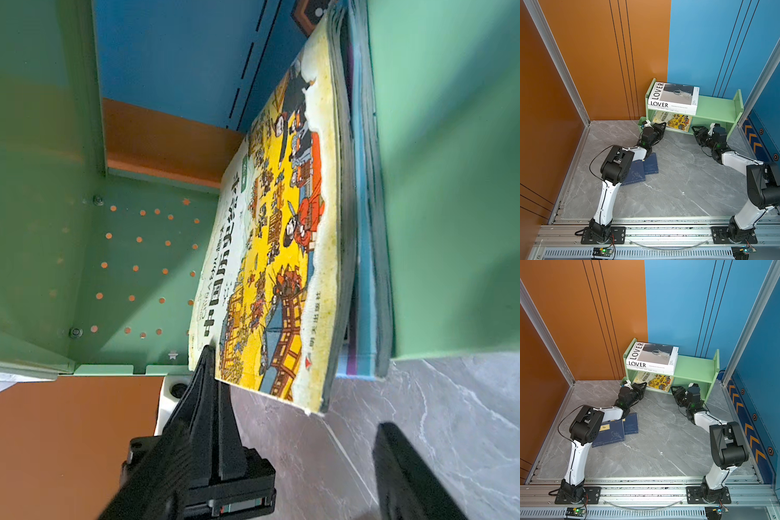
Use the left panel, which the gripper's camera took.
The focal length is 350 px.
Question: lateral delta fingertips to the teal book near (366, 207)
Report lengths in centimetres. Round it. Answer in JSON. Use signs: + is right.
Answer: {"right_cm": 4}

Question: Suppose you drive the end effector forward by 15 centimeters. Would you still come up short of the yellow illustrated book near (280, 238)? Answer in JSON.
Answer: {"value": false}

Question: Suppose you drive the end effector forward by 20 centimeters. Would you still come up short of the teal book near (366, 207)? Answer in JSON.
Answer: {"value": false}

